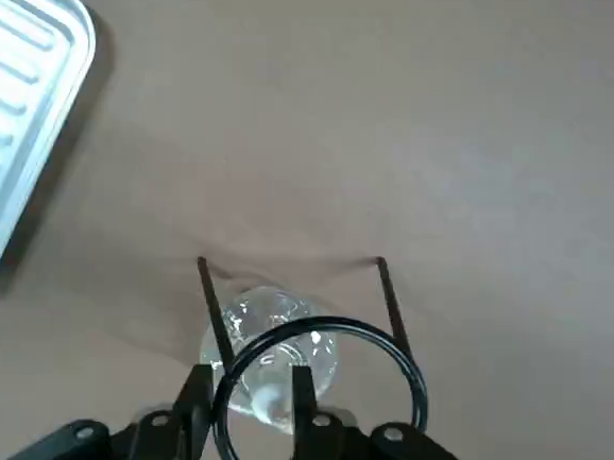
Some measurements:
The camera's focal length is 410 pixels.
**Along the direction of approach, how far does the ribbed metal tray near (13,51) lie ahead of the tips? Answer in meters.**
Approx. 0.092 m.

**Alignment to the ribbed metal tray, two components please: lateral and vertical. Answer in meters.**
0.141 m to the left; 0.154 m up.

